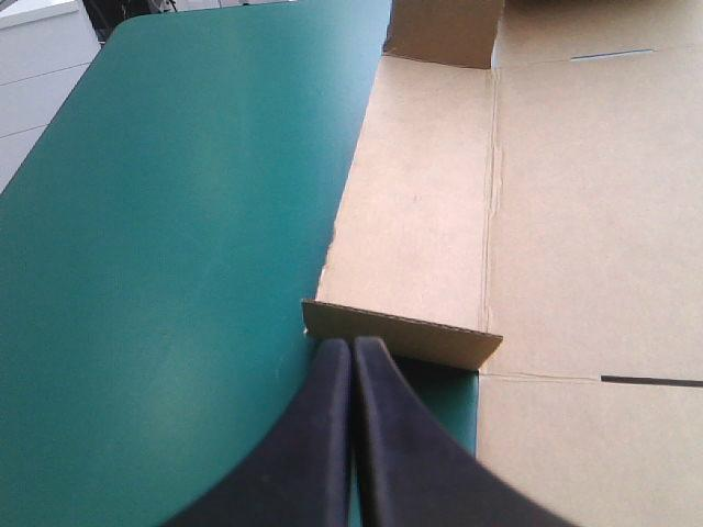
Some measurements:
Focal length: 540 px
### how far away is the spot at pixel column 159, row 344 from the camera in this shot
Approximately 312 millimeters.

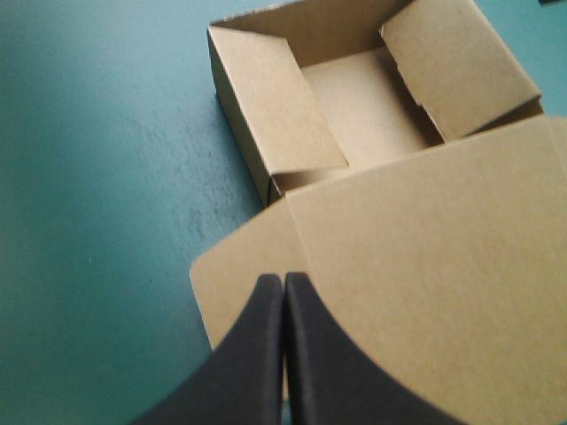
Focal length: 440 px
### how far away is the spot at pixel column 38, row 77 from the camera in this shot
Approximately 518 millimeters.

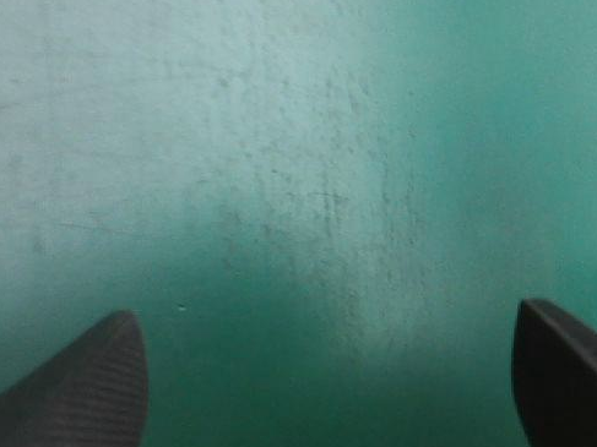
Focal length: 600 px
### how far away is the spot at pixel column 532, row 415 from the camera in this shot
Approximately 111 millimeters.

